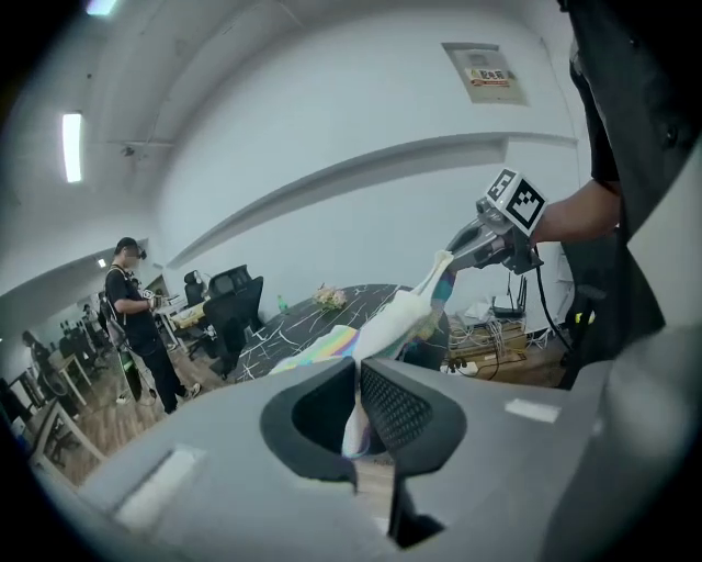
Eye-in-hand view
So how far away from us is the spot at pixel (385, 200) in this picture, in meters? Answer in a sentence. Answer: Seen from the camera, the spot at pixel (385, 200) lies at a depth of 1.041 meters.
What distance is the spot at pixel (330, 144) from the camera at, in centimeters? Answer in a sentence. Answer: From where the picture was taken, the spot at pixel (330, 144) is about 87.6 centimeters away.
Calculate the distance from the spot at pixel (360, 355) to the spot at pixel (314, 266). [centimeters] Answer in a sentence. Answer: Between the spot at pixel (360, 355) and the spot at pixel (314, 266), the distance is 130.9 centimeters.
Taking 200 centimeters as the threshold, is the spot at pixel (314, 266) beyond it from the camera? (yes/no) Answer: no
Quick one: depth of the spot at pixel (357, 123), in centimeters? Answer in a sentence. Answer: The distance from the camera to the spot at pixel (357, 123) is 79.1 centimeters.
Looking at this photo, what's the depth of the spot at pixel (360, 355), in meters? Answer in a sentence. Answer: Along the camera's viewing axis, the spot at pixel (360, 355) is 0.105 meters out.
